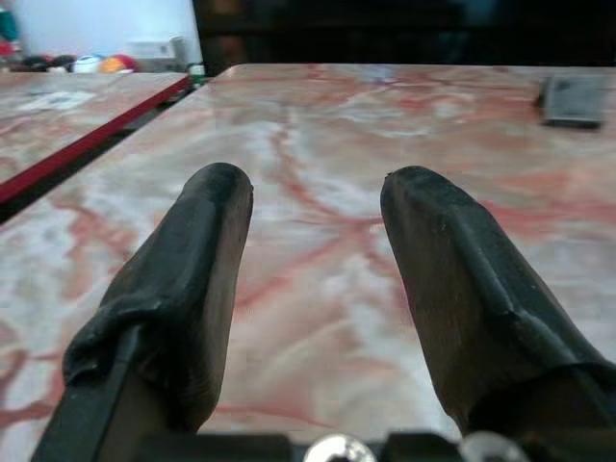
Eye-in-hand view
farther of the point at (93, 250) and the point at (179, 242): the point at (93, 250)
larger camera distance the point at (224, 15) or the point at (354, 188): the point at (224, 15)
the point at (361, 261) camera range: 10.4 in
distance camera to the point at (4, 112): 24.6 in
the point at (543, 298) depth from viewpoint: 2.4 in
